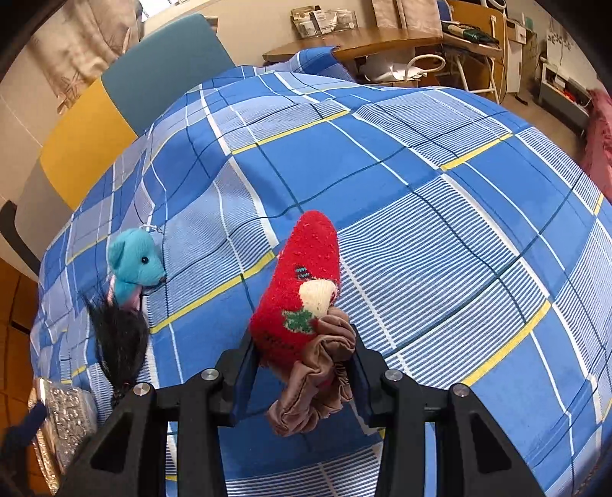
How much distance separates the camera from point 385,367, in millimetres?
Estimated at 81 mm.

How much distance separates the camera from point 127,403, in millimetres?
Estimated at 53 mm.

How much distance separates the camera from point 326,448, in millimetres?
Estimated at 121 mm.

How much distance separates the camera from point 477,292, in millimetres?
Estimated at 132 mm.

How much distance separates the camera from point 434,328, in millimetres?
Estimated at 134 mm.

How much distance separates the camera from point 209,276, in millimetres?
Estimated at 215 mm.

